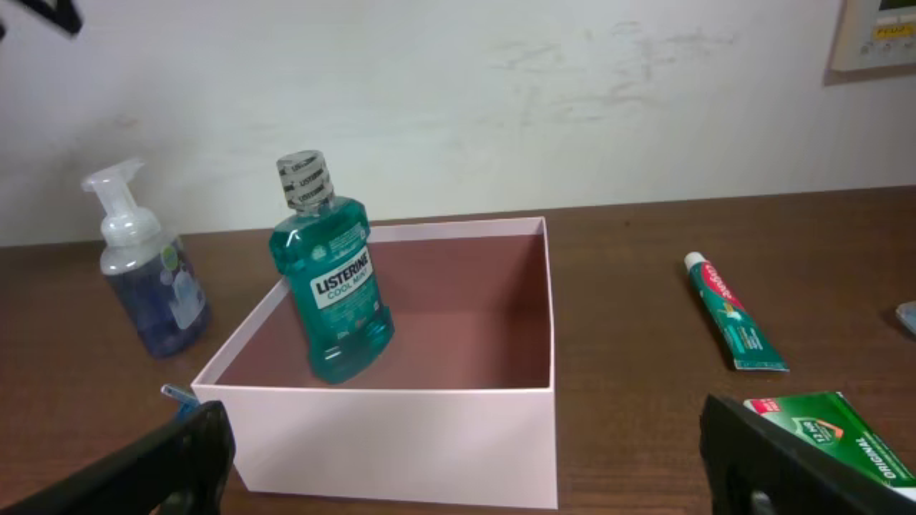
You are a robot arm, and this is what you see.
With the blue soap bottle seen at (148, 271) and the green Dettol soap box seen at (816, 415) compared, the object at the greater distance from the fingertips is the blue soap bottle.
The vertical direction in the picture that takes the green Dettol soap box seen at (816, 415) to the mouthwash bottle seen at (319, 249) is up.
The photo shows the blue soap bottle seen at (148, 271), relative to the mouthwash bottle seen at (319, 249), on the left.
